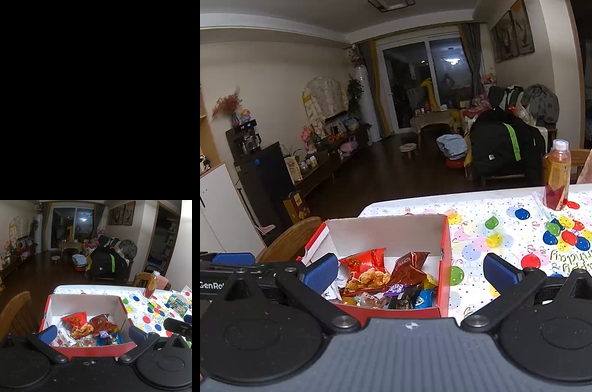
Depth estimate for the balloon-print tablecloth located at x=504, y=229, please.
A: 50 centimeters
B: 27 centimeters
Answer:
A: 50 centimeters
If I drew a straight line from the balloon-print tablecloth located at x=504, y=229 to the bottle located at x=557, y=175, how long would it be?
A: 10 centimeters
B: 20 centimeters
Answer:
B: 20 centimeters
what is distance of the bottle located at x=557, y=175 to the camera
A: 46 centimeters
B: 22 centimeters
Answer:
A: 46 centimeters
